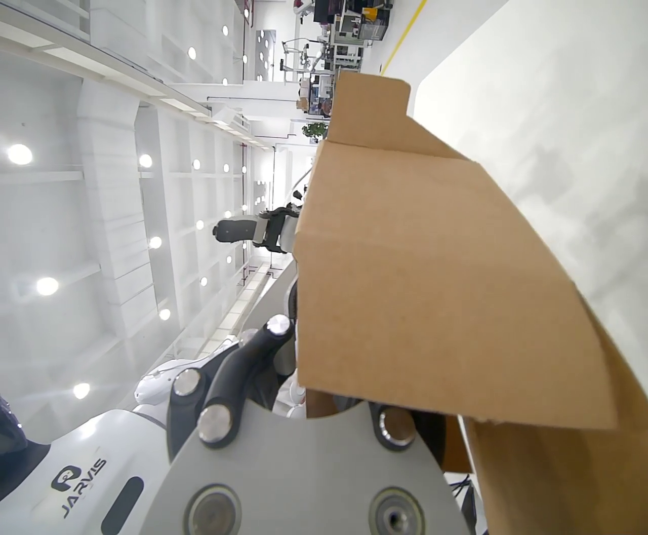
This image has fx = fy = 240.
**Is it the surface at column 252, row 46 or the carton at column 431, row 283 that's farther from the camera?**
the surface at column 252, row 46

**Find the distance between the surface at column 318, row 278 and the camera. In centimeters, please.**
6.2cm

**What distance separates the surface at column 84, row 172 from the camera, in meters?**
3.122m

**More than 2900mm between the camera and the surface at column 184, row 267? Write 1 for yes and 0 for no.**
1

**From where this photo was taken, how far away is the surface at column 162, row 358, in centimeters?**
430.0cm

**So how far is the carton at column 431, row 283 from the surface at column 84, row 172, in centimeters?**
473.7cm

